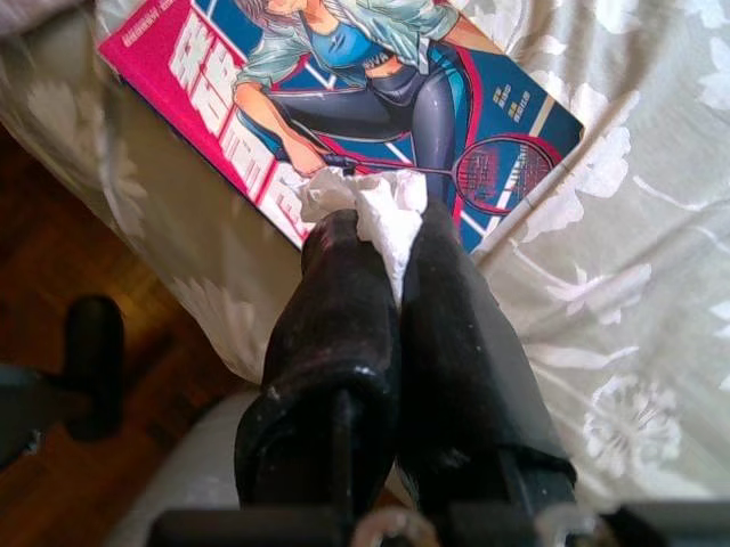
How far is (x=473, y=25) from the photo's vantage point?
0.751 ft

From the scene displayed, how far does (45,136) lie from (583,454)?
355mm

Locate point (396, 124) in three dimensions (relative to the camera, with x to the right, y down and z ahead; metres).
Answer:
(0.018, -0.072, 0.229)

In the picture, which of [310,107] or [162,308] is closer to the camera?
[310,107]

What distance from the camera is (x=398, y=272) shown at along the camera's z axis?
65 millimetres

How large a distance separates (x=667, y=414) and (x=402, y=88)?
0.757 ft

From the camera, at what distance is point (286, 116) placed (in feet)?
0.742

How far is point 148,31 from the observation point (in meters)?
0.221

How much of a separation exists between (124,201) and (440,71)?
7.44 inches

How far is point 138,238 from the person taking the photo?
0.900 feet

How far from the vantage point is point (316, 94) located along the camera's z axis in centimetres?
22.7

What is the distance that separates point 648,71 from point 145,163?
0.280m

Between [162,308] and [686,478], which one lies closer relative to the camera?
[686,478]

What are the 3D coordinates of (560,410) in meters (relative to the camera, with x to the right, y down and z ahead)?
(0.110, 0.078, 0.250)

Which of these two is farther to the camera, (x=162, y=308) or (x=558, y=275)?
(x=162, y=308)

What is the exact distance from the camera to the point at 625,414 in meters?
0.253

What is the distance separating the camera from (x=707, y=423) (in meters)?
0.256

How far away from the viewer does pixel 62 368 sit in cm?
65.9

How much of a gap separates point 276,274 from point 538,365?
0.150 meters

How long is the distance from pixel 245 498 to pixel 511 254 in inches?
7.90

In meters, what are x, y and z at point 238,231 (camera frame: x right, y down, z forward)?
(-0.064, -0.020, 0.242)
